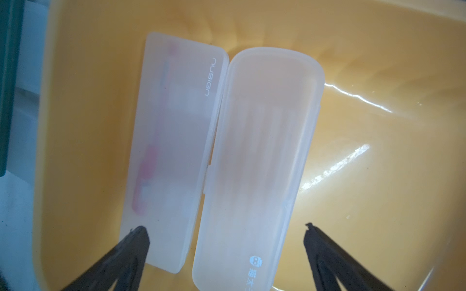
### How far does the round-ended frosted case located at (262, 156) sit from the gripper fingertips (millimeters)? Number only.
63

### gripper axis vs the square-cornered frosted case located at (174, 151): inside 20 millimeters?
No.

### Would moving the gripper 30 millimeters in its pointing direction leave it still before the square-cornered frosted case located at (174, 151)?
Yes.

